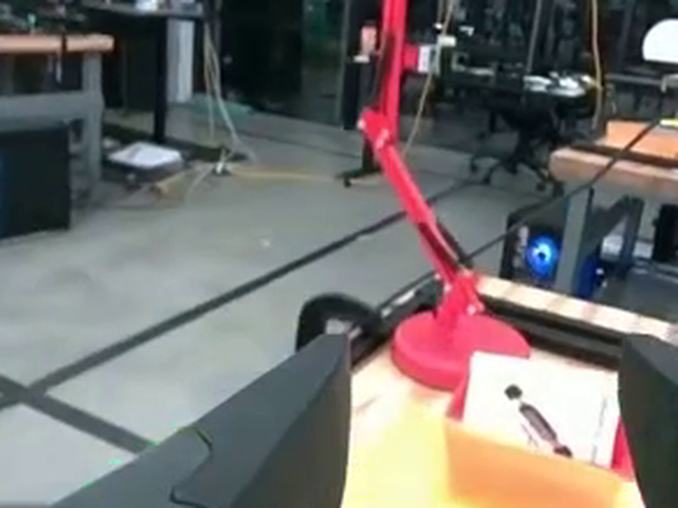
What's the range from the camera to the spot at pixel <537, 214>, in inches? 117.4 inches
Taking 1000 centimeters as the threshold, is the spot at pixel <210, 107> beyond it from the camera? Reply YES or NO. NO
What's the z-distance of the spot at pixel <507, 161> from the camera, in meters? 4.822 meters
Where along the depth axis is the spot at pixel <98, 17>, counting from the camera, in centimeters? 405.4 centimeters
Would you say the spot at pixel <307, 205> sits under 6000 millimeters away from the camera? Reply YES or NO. YES
